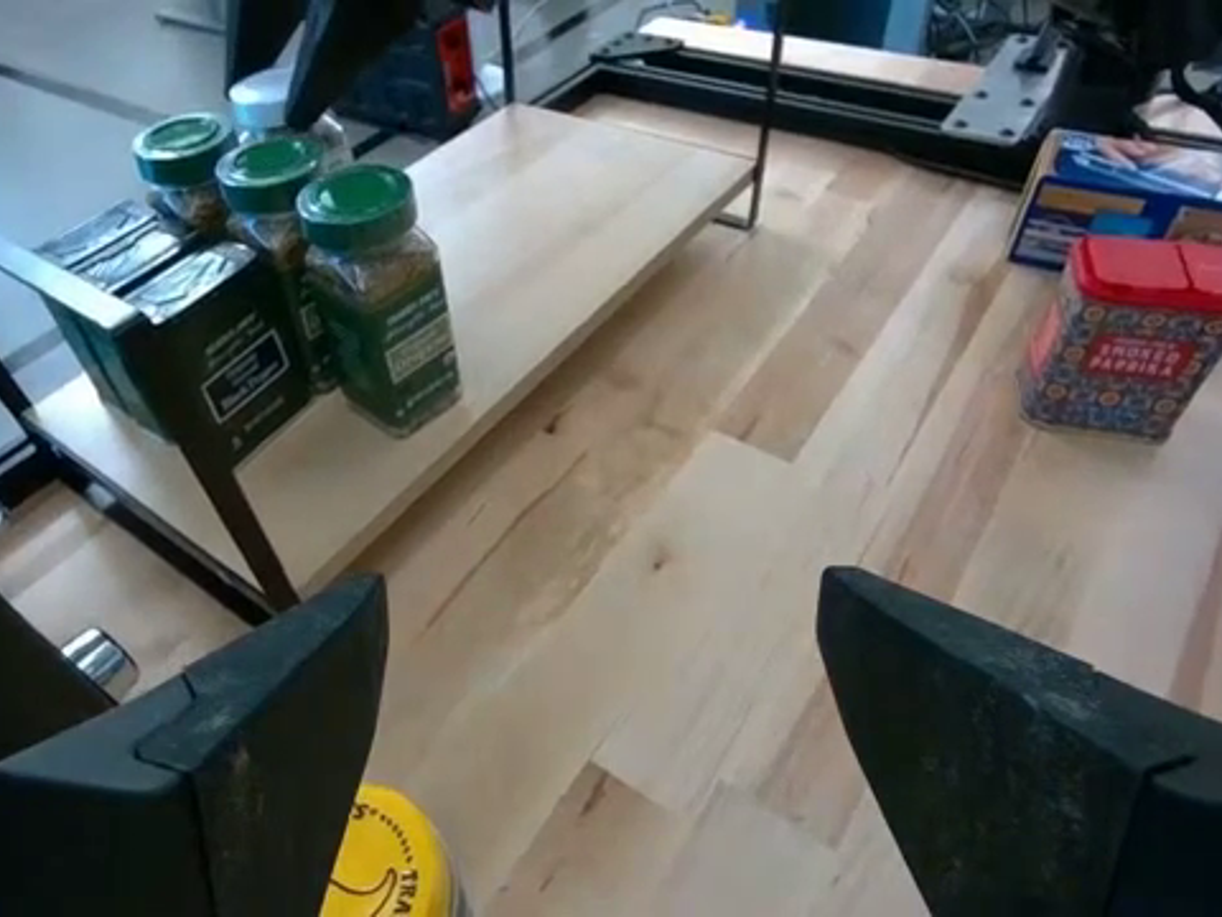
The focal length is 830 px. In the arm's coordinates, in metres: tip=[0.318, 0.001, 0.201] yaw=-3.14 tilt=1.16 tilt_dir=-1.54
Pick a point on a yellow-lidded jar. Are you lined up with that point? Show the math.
Yellow-lidded jar: at (375, 862)
Spot straight below the gripper: below the image
Gap right in the image: about -0.049 m
Gap up in the image: about 0.008 m
Image right, in the arm's axes = (cos(yaw), sin(yaw)) = (cos(-3.14), sin(-3.14)) = (-1.000, -0.002)
Image up, in the arm's axes = (-sin(yaw), cos(yaw)) = (0.002, -1.000)
Move = gap right * image right + gap up * image up = -0.049 * (-1.000, -0.002) + 0.008 * (0.002, -1.000) = (0.049, -0.008) m
Goal = tip + move = (0.318, 0.001) + (0.049, -0.008) = (0.367, -0.007) m
Length of the move = sqrt(0.049^2 + (-0.008)^2) = 0.050 m
Lined up (within 0.02 m)? 0.050 >= 0.02, so no
